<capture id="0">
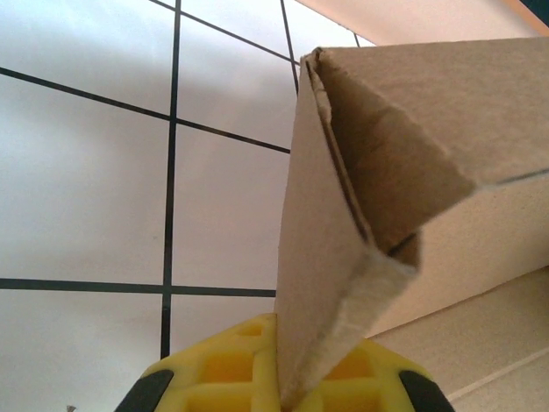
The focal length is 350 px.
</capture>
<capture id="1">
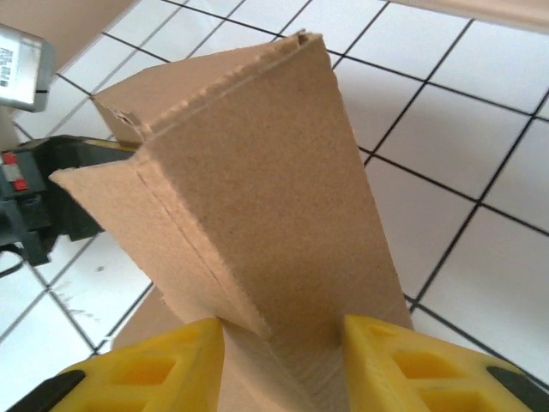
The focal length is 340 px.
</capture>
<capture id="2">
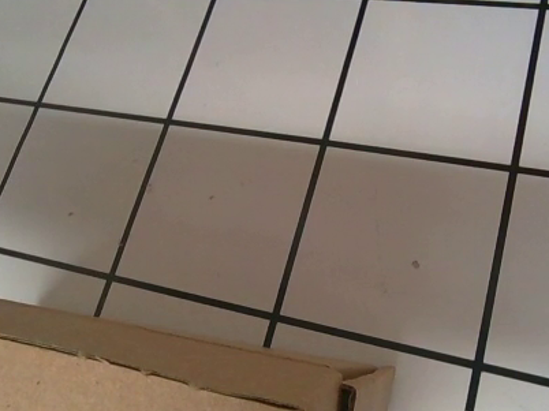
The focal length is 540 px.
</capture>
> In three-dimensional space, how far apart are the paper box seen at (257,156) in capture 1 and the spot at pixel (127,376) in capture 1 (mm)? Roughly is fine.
52mm
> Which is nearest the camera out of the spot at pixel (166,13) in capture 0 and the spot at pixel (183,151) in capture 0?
the spot at pixel (183,151) in capture 0
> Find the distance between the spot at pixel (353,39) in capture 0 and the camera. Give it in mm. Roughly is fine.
381mm
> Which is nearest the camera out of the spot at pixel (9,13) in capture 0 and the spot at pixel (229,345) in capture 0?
the spot at pixel (229,345) in capture 0
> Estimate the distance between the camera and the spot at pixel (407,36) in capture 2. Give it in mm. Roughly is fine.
315mm
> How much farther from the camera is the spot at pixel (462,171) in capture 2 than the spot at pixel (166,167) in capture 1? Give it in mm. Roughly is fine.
219mm
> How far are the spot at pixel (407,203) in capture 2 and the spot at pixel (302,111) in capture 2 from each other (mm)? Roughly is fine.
83mm
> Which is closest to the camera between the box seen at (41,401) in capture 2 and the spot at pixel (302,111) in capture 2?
the box seen at (41,401) in capture 2
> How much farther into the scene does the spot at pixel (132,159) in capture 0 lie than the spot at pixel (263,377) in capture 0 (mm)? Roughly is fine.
115mm
